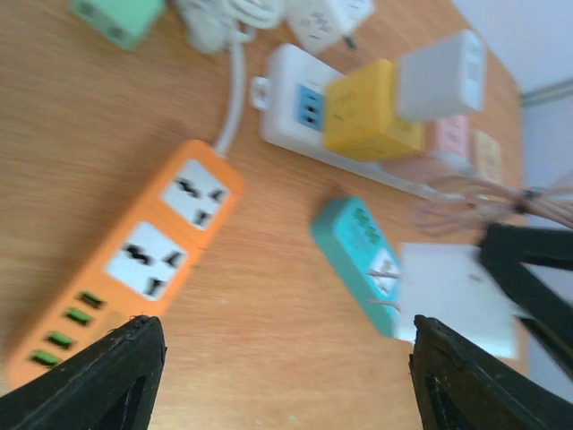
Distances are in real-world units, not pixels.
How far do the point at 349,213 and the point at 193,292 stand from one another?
5.80 inches

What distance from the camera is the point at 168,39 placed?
24.7 cm

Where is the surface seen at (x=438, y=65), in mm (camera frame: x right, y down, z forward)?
(105, -99, 236)

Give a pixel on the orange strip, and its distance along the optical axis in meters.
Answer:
(134, 260), 0.190 meters

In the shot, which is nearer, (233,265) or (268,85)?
(233,265)

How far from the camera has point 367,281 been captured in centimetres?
31.5

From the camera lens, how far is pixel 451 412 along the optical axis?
0.259 ft

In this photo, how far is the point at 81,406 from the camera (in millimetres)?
65

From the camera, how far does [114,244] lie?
0.185 meters

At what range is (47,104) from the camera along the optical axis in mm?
197

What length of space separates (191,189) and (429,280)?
0.471 feet

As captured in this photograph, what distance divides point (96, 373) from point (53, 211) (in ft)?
0.521

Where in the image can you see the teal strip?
(358, 251)

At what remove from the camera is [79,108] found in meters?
0.207

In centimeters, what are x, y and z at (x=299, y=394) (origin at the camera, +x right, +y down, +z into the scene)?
(1.3, 15.3, 29.2)

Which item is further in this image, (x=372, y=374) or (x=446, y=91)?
(x=372, y=374)

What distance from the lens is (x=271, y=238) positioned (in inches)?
11.37

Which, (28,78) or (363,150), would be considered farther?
(363,150)

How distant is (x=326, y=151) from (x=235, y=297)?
0.143 meters
